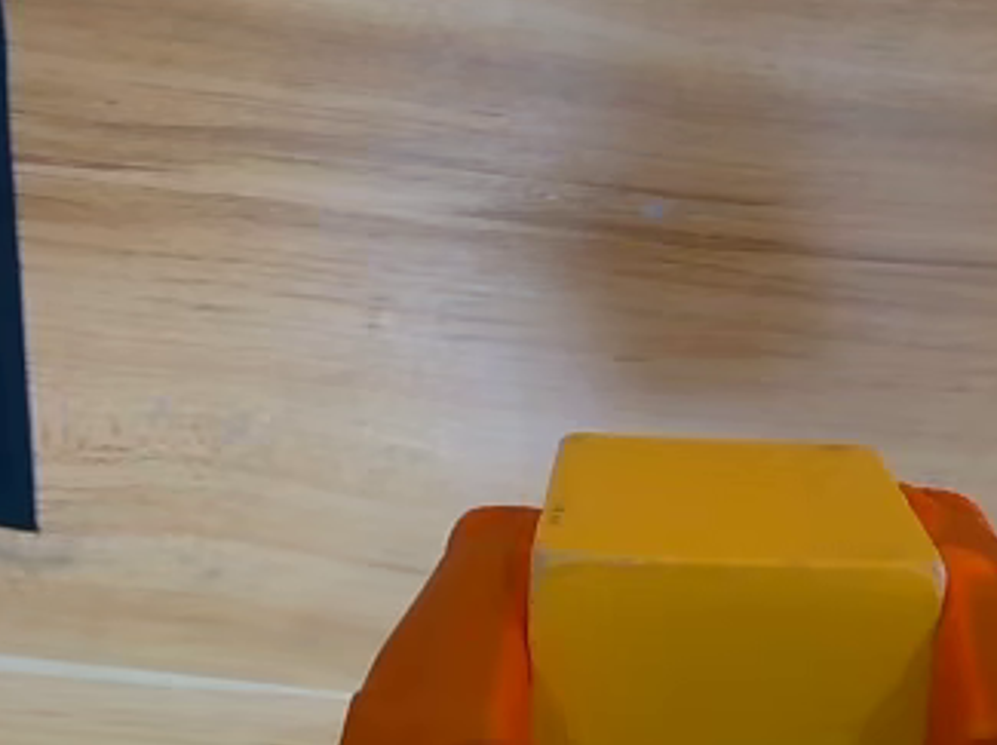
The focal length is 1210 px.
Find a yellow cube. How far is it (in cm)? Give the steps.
Pixel: (734, 611)
Edge pixels: (528, 631), (929, 646)
Apparent size = sqrt((929 - 528)^2 + (646 - 631)^2) = 401 px
Physical size ≈ 3.8 cm
Distance from the camera = focal length * physical size / apparent size = 1210 * 3.8 / 401 = 11.5 cm
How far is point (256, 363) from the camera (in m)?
0.21
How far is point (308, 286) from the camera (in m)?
0.20
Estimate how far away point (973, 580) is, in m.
0.12
